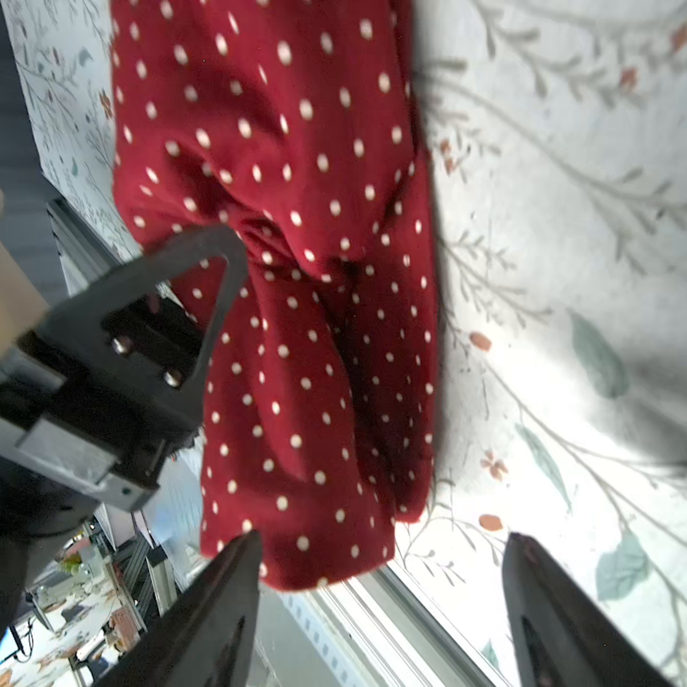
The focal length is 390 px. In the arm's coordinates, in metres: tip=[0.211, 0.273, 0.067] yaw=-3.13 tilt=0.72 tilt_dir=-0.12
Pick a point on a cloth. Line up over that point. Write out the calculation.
Cloth: at (267, 115)
Spot straight below the gripper: (502, 440)
Gap right in the image ≈ -0.068 m
Gap up in the image ≈ 0.098 m
Image right, in the arm's axes = (cos(yaw), sin(yaw)) = (cos(-3.13), sin(-3.13)) = (-1.000, -0.012)
Image up, in the arm's axes = (-sin(yaw), cos(yaw)) = (0.012, -1.000)
Move = gap right × image right + gap up × image up = -0.068 × (-1.000, -0.012) + 0.098 × (0.012, -1.000) = (0.069, -0.097) m
New position = tip + move = (0.211, 0.273) + (0.069, -0.097) = (0.280, 0.176) m
Length of the move = √(0.069² + (-0.097)²) = 0.119 m
Lined up to begin with (within 0.02 m)? 0.119 ≥ 0.02, so no
